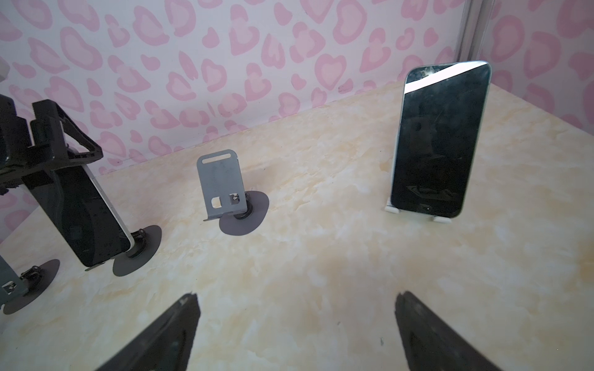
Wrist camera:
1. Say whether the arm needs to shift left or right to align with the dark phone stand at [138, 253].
Left
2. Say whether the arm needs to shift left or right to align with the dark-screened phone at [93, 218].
Left
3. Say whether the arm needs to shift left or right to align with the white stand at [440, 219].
Right
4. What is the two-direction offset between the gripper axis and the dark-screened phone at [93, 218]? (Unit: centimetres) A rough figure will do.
27 cm to the left / 7 cm down
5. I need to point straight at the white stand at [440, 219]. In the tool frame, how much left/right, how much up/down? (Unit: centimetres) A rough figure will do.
16 cm to the right / 5 cm down
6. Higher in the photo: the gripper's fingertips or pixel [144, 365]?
The gripper's fingertips
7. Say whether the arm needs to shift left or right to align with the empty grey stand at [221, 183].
Left
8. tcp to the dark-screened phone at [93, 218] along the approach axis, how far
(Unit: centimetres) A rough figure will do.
17 cm
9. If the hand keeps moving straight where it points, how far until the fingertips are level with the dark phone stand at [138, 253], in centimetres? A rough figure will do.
20 cm
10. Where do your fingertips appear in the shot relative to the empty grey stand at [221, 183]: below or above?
Below
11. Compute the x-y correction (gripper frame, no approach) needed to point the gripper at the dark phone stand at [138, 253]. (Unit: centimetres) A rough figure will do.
25 cm to the left / 16 cm down
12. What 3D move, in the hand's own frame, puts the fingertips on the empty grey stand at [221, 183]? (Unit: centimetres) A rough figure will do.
10 cm to the left / 4 cm down / 19 cm forward
